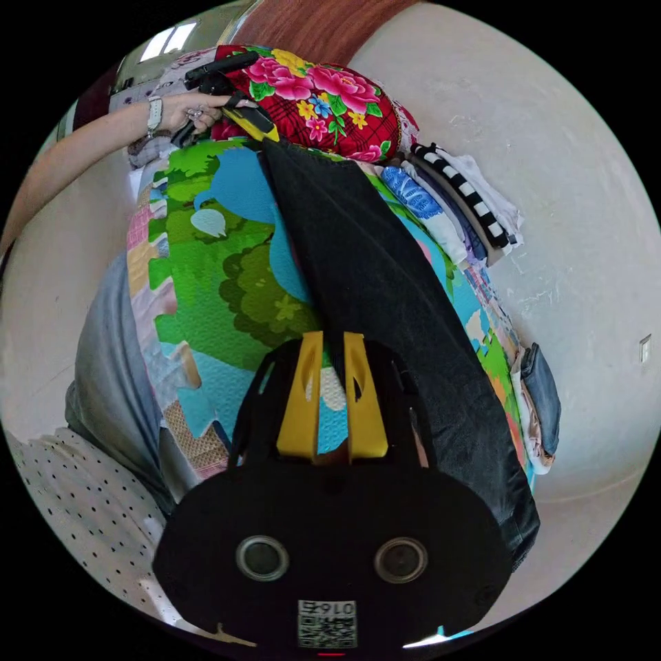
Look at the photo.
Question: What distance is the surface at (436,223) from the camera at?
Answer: 47.8 cm

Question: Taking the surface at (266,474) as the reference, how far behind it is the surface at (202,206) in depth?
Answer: 16.2 cm

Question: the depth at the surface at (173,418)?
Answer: 13.7 cm

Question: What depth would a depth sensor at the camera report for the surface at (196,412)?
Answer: 14.3 cm

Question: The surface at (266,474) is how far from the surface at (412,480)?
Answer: 4.3 cm

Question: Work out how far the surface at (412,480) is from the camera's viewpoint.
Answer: 4.4 cm

